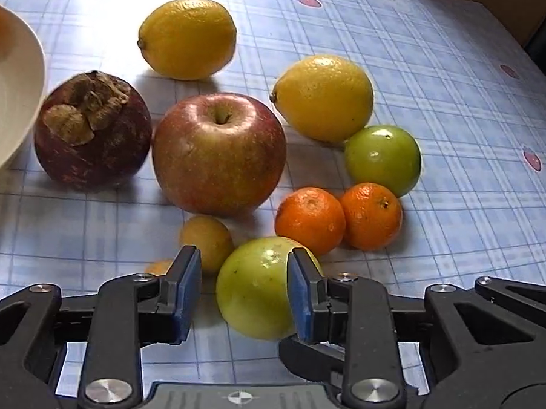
(1) If this photo were rotated 180 degrees, which would then sit nearer the top edge, the lemon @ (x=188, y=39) or the apple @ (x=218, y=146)?
Solution: the apple
(2) Where, right or left, would the lemon be in a left-right mirrored copy of the picture?
Solution: right
